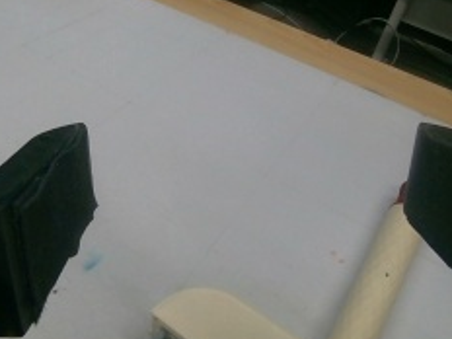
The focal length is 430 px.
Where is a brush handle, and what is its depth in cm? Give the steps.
Position in the image: (361, 320)
Endpoints: (360, 274), (399, 291)
Span in pixels = sqrt((399 - 360)**2 + (291 - 274)**2) = 43 px
Physical span ~ 2.0 cm
Distance from the camera = focal length * physical span / span in pixels = 430 * 2.0 / 43 = 20.0 cm
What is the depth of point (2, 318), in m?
0.068
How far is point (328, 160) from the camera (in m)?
0.309
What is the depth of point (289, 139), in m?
0.320
